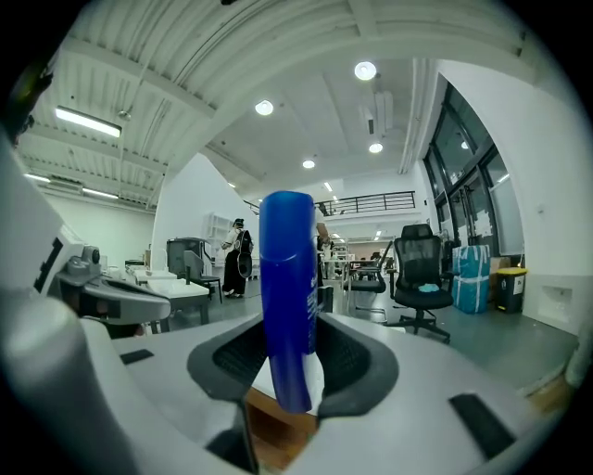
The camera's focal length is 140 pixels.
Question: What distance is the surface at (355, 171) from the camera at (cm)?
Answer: The surface at (355, 171) sits about 561.1 cm away.

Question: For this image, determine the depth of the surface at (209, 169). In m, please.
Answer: 3.268 m.

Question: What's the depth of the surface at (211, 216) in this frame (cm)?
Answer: It's 312.3 cm away.

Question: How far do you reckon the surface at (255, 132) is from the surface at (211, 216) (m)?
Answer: Close to 3.755 m.

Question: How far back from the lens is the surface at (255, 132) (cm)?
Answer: I'd say 433.2 cm.

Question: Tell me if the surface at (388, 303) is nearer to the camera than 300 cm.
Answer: yes

